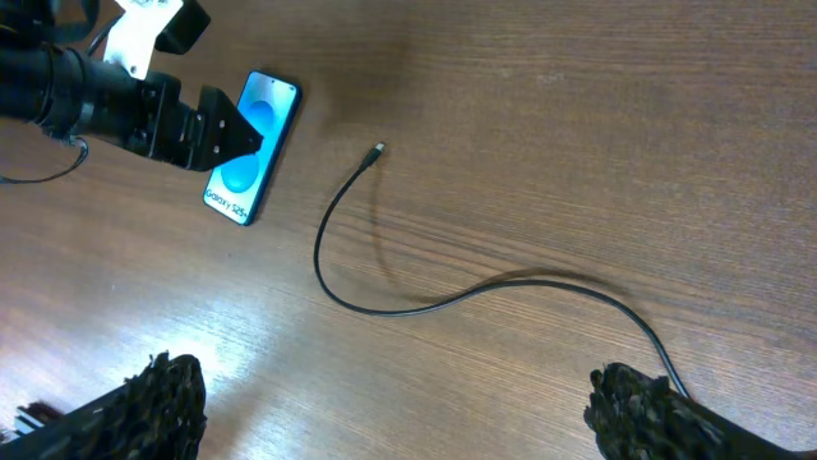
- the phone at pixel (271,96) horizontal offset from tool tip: left 0.144 metres
